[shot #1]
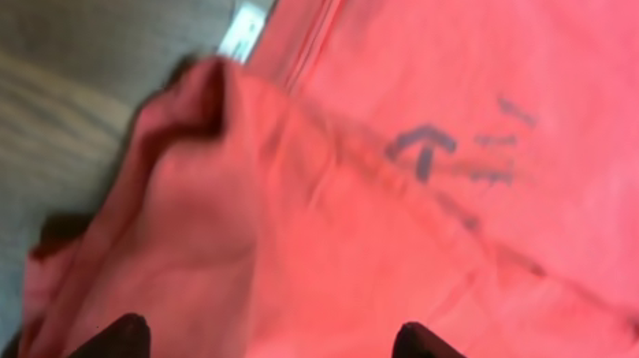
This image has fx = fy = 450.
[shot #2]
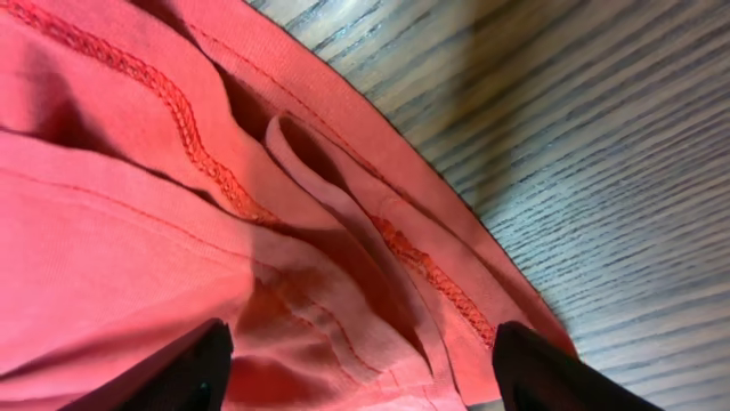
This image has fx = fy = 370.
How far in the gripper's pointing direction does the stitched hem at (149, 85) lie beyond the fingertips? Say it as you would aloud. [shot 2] three centimetres
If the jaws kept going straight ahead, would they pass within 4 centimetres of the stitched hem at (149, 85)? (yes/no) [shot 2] no
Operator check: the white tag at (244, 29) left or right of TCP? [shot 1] left
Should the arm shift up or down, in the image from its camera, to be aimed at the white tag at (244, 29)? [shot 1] up
